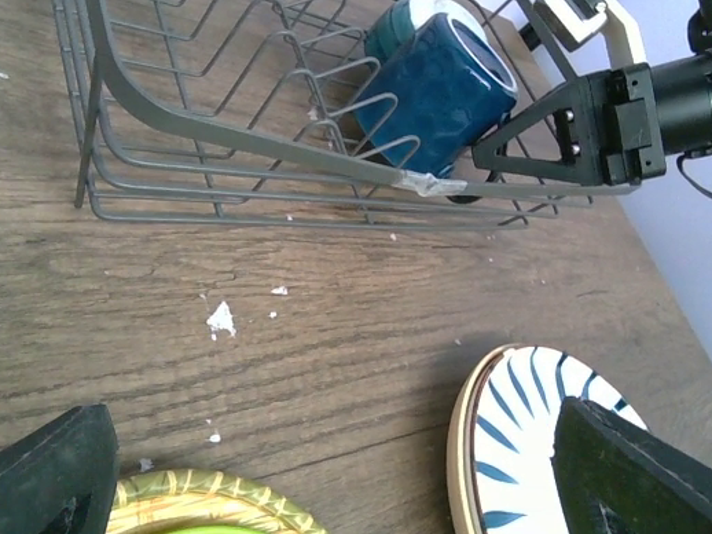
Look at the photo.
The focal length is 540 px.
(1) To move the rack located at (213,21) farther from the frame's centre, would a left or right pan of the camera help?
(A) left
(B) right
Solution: B
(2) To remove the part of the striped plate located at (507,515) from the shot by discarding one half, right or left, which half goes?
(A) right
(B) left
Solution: A
